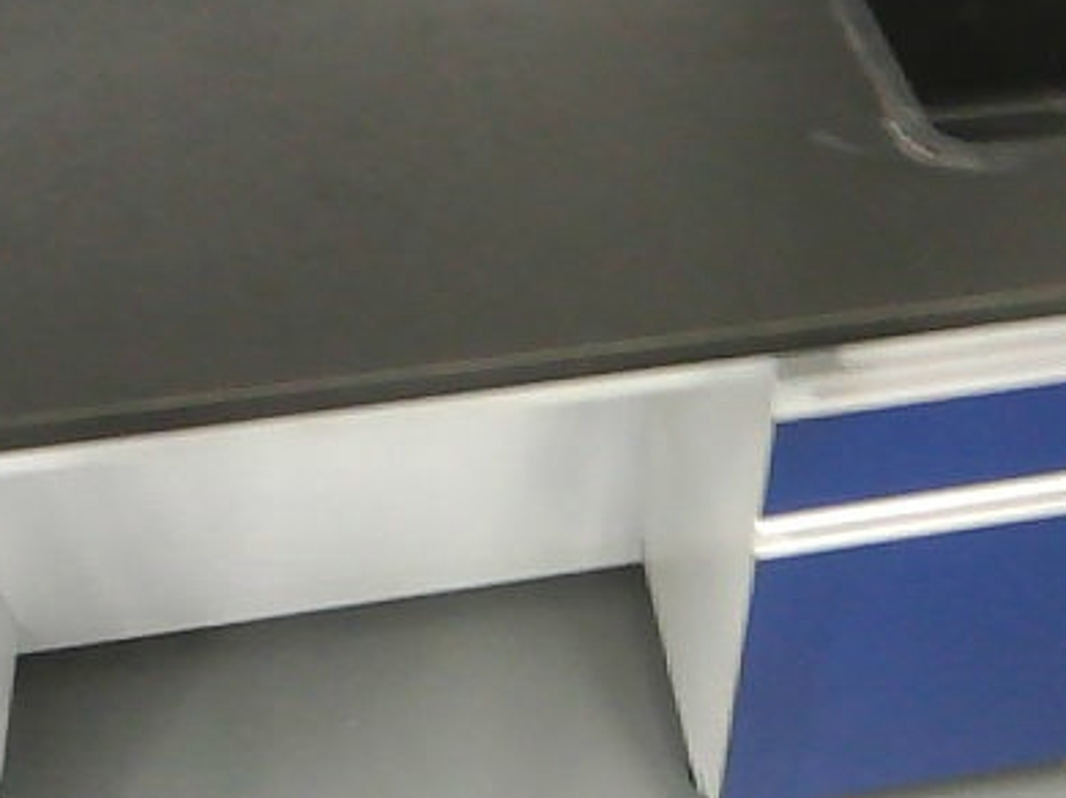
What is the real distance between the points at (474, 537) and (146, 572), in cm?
34.0
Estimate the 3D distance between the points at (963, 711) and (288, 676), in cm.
73.8
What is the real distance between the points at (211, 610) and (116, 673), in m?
0.16
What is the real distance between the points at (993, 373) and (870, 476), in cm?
10.7
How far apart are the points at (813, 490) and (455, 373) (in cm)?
28.3
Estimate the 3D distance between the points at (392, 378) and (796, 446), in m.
0.27
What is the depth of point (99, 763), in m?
1.44
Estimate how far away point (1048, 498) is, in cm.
94.7
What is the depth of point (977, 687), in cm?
114.3
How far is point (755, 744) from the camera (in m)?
1.15
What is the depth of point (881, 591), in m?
1.00
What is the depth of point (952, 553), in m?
0.97
